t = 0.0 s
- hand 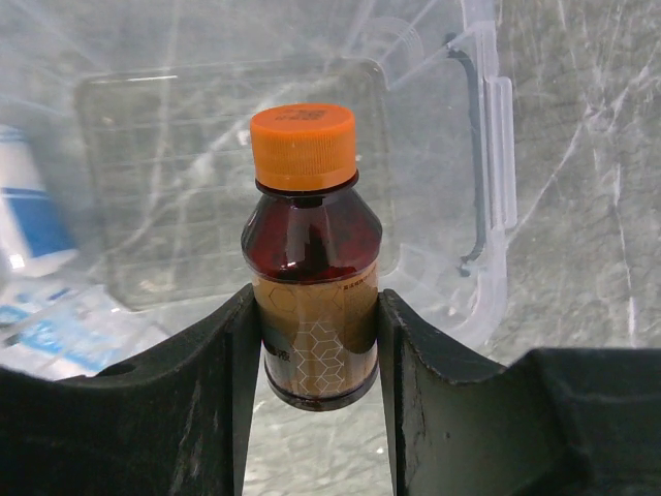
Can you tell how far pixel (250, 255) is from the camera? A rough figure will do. 117 millimeters
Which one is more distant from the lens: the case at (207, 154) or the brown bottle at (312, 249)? The case
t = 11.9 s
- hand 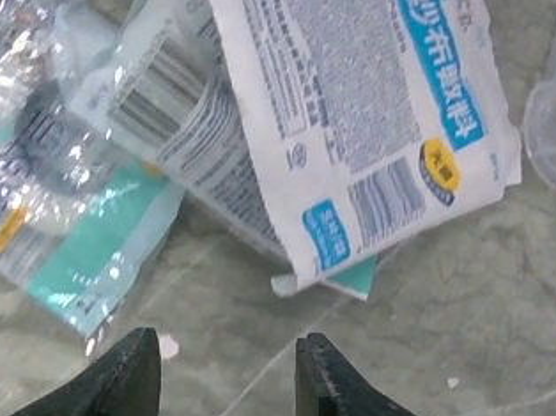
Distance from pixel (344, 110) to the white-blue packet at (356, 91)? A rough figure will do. 8 millimeters
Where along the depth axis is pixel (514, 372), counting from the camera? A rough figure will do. 238 millimeters
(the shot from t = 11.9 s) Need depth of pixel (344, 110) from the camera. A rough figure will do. 171 millimeters
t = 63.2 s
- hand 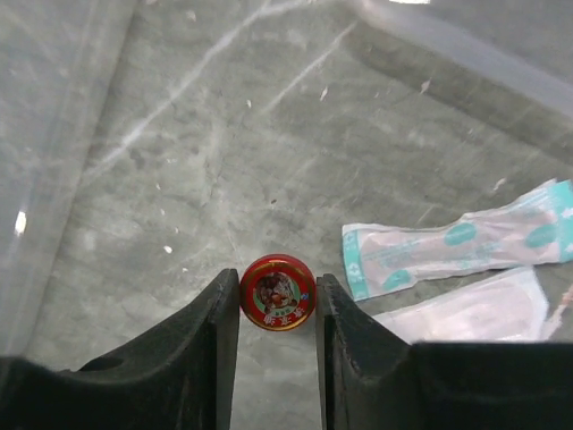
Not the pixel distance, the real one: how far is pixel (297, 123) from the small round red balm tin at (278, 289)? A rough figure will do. 67 millimeters
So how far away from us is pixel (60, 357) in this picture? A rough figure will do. 198 millimeters
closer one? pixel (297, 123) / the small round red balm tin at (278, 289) The small round red balm tin at (278, 289)
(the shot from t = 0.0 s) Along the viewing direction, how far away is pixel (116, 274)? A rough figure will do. 262 millimeters
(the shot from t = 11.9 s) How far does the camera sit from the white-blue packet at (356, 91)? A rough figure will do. 175 millimeters
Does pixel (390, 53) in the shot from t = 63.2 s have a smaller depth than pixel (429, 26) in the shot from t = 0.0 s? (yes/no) Yes
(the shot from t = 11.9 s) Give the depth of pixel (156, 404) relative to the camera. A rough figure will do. 150 millimeters
